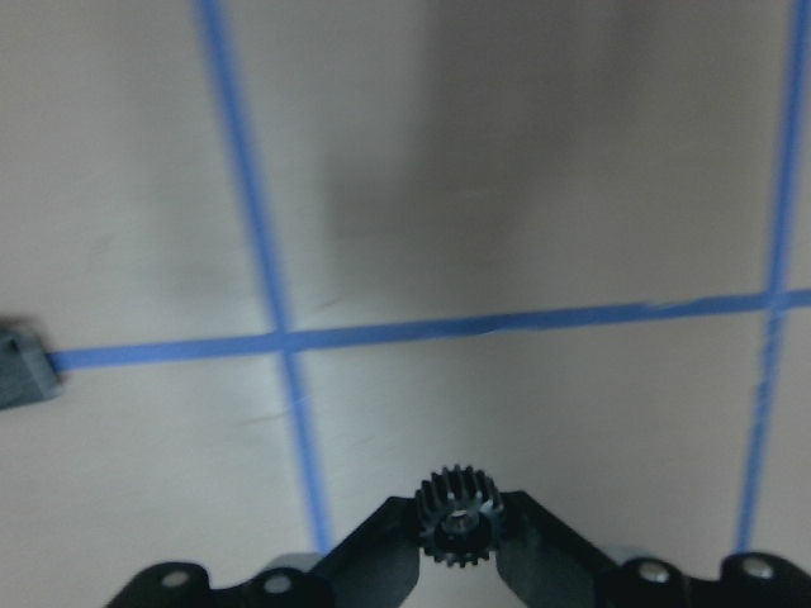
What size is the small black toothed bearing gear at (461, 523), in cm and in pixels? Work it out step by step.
True size ≈ 2.3 cm
Edges: (455, 466), (466, 563)
Apparent size = √((466 - 455)² + (563 - 466)²) = 98 px
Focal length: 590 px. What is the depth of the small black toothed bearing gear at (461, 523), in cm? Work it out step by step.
Distance = focal length · true size / apparent size = 590 · 2.3 / 98 = 13.8 cm
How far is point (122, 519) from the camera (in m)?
0.303
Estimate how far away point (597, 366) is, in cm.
30.1
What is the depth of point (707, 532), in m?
0.350
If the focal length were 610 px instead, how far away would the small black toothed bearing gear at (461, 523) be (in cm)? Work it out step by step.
Distance = focal length · true size / apparent size = 610 · 2.3 / 98 = 14.3 cm
